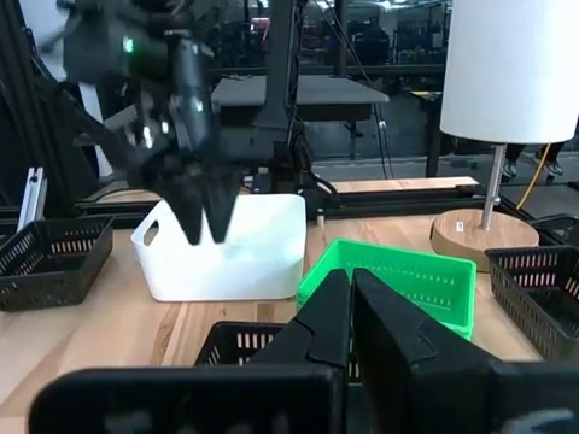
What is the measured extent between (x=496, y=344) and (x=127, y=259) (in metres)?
0.480

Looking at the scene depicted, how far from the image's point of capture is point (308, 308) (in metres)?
0.078

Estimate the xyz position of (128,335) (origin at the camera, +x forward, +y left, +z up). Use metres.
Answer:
(0.420, 0.168, -0.125)

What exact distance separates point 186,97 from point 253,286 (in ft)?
0.726

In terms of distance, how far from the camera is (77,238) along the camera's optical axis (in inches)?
22.78

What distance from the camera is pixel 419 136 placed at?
3445 mm

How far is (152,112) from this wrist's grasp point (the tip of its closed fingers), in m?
0.273

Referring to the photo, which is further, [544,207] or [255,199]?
[544,207]

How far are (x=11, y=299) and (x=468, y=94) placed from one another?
566 millimetres

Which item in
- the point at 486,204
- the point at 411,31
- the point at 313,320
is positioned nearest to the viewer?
the point at 313,320

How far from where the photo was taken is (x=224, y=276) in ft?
1.466

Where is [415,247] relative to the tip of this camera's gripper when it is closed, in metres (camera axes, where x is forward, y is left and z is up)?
(0.453, -0.167, -0.026)

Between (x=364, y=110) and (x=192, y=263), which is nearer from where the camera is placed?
(x=192, y=263)

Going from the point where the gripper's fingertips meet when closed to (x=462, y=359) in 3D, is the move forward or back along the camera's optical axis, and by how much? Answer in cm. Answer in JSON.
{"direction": "back", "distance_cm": 5.1}

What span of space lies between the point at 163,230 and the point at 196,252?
106mm

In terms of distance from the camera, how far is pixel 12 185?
274.2cm

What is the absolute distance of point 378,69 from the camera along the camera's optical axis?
3.265 m

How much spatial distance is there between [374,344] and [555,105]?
44.9cm

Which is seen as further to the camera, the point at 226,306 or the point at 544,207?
the point at 544,207

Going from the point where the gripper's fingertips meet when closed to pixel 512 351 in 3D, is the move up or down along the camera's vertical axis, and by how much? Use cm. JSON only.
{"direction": "down", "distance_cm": 11.4}

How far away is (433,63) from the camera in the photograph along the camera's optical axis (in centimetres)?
332.7

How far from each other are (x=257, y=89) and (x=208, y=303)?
2.730 ft

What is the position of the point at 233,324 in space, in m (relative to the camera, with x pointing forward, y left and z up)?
(0.339, 0.048, -0.093)

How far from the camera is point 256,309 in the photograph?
1.478 ft

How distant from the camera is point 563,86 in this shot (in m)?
0.397

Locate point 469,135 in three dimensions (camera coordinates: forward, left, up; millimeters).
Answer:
(447, -212, 96)

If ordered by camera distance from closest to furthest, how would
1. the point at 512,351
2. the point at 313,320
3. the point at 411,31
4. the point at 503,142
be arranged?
the point at 313,320
the point at 512,351
the point at 503,142
the point at 411,31
